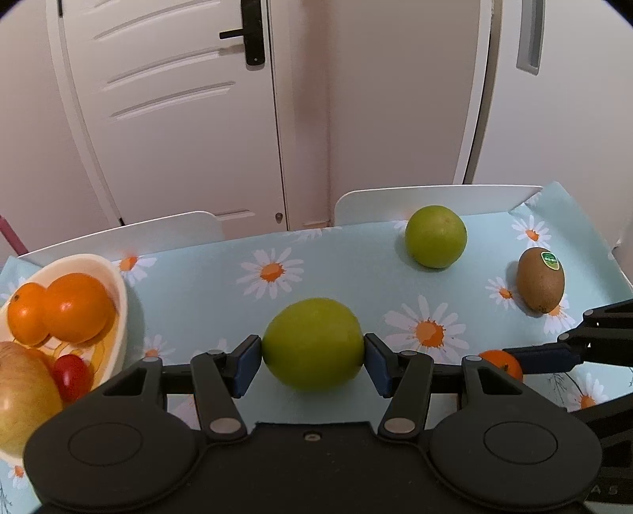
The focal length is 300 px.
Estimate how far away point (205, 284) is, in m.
0.233
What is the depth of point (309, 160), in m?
1.129
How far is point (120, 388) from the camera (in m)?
0.073
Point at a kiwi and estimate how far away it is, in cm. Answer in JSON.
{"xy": [539, 273], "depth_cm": 18.9}
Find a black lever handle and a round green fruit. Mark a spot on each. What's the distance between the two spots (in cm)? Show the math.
Black lever handle: at (251, 31), depth ≈ 70.5 cm
Round green fruit: at (313, 348), depth ≈ 13.1 cm
Offset across the image ≈ 84.9 cm
Depth offset = 70.5 - 13.1 = 57.4 cm
Straight-line distance = sqrt(offset across the image^2 + depth offset^2) = sqrt(84.9^2 + 57.4^2) = 102.5 cm
